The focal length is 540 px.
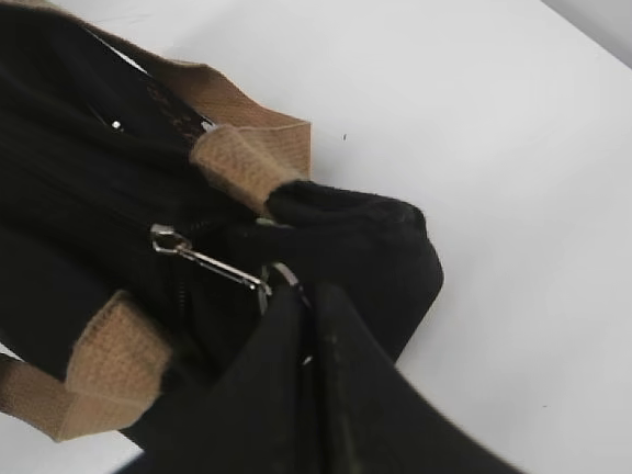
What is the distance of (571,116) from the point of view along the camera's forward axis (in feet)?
1.115

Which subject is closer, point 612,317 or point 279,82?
point 612,317

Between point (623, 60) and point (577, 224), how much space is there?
122 millimetres

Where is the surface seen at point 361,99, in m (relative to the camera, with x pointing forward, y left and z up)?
(0.350, -0.030, 0.090)

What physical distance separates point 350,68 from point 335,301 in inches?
10.87

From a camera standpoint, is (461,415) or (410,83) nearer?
(461,415)

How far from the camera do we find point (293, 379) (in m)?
0.084

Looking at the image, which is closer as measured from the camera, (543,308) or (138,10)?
(543,308)

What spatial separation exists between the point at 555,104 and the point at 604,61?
4.4cm

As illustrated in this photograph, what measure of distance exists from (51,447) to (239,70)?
0.256 meters

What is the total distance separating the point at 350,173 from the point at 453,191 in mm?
65

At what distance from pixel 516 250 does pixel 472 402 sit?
0.092m

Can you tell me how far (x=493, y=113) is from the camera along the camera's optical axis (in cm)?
34.3

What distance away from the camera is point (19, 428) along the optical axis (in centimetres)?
31.6

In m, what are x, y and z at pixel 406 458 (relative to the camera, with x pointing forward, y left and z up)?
(0.063, -0.010, -0.025)

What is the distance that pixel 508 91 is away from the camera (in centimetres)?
34.6

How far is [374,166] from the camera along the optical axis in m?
0.340

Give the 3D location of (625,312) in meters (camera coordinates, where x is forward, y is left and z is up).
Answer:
(0.312, -0.177, -0.043)

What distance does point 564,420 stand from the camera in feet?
0.990

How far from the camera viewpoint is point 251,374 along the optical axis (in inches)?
3.28

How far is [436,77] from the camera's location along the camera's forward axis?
35.1cm
